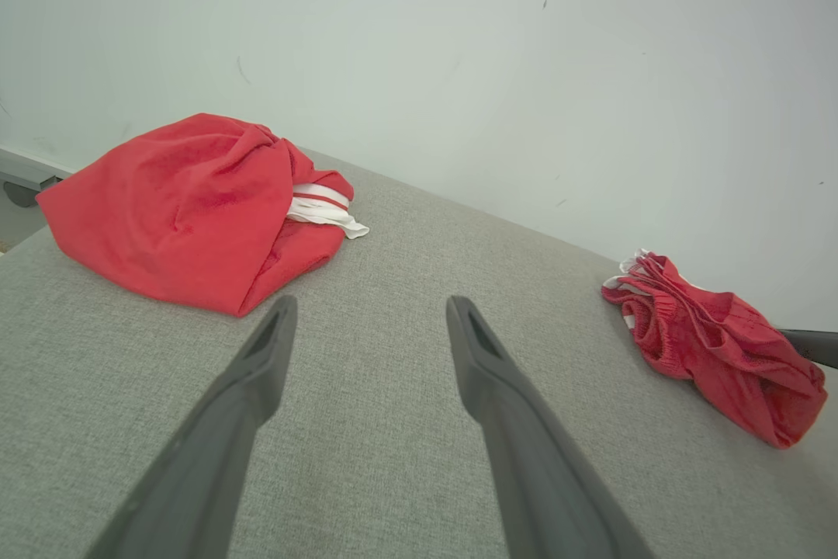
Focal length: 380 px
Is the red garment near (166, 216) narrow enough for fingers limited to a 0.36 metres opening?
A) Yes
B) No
A
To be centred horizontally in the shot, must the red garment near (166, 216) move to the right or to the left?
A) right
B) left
A
